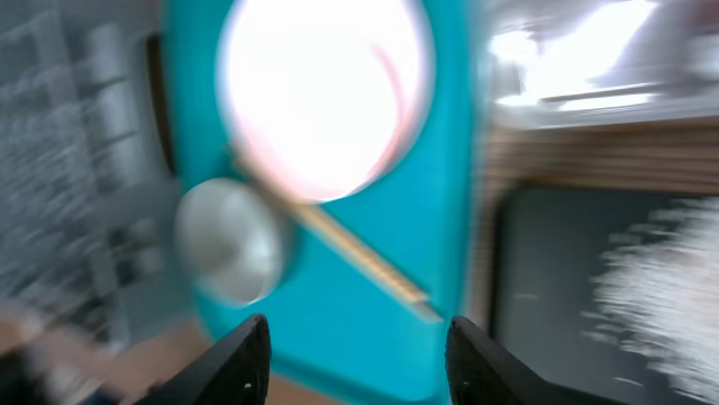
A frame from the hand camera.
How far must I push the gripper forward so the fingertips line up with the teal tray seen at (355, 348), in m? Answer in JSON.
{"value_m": 0.184}
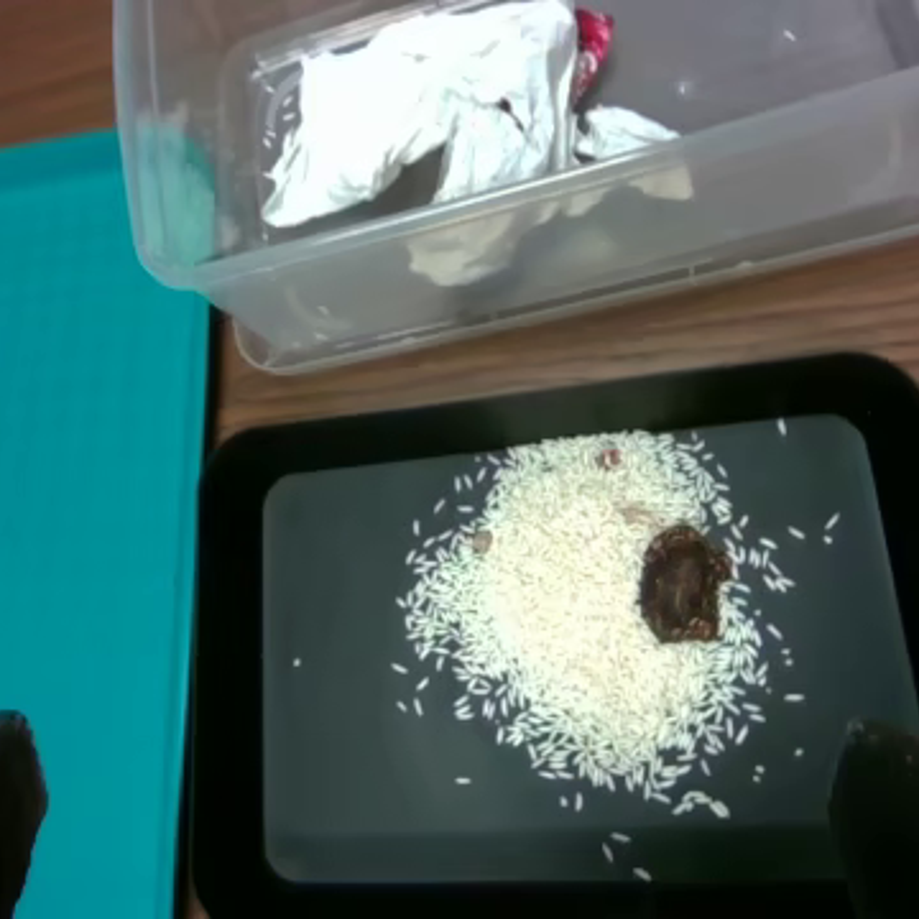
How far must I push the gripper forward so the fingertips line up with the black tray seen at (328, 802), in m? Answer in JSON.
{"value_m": 0.170}
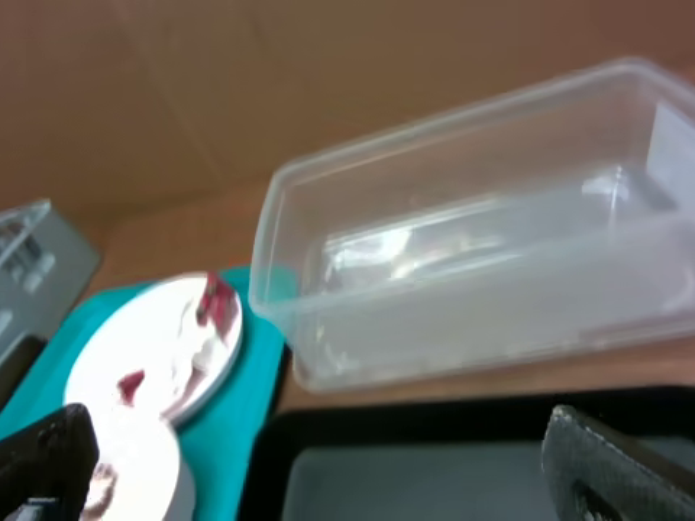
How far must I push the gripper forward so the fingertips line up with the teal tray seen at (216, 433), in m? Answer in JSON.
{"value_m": 0.213}
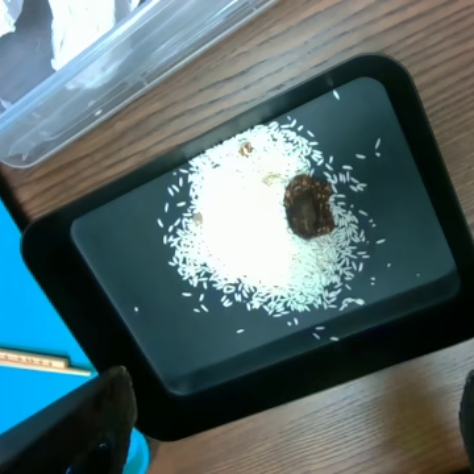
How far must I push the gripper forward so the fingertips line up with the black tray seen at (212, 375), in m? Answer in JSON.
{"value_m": 0.195}
